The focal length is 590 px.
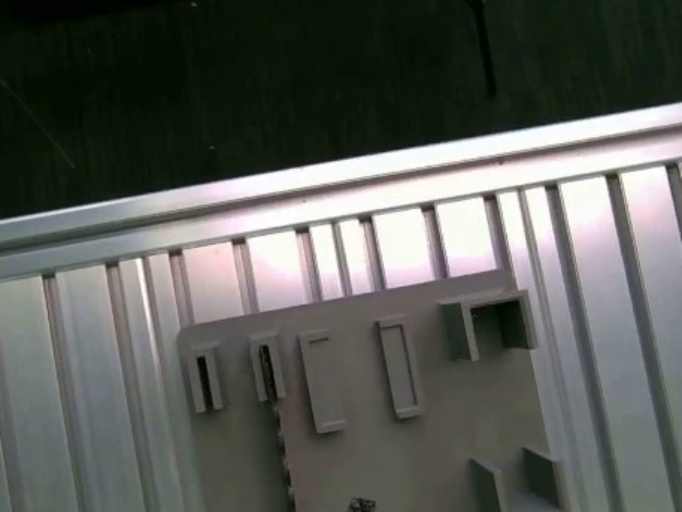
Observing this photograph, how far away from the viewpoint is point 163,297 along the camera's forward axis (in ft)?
1.166

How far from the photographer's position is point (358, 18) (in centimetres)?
125.2

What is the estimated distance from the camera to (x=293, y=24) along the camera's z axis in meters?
1.239

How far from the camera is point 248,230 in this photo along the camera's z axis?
365 millimetres

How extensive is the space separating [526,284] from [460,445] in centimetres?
10.7

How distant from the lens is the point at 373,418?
35.1cm

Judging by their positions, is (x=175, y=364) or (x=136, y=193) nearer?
(x=175, y=364)

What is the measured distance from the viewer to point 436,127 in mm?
1225

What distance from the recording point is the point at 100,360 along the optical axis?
1.140 ft

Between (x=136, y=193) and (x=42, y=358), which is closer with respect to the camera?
(x=42, y=358)

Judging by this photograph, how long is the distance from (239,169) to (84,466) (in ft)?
2.943

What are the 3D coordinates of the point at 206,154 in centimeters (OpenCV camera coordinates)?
(-27.0, -20.3, 118.4)

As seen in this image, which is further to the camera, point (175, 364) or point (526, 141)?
point (526, 141)

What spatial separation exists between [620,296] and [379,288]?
15.1 cm

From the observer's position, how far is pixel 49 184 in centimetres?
115.6

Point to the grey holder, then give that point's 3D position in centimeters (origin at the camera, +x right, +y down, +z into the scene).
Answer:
(418,447), at (4.6, 11.4, 35.2)

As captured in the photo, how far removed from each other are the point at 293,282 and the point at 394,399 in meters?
0.092

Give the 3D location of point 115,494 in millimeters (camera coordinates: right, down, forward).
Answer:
(-135, 144, 339)
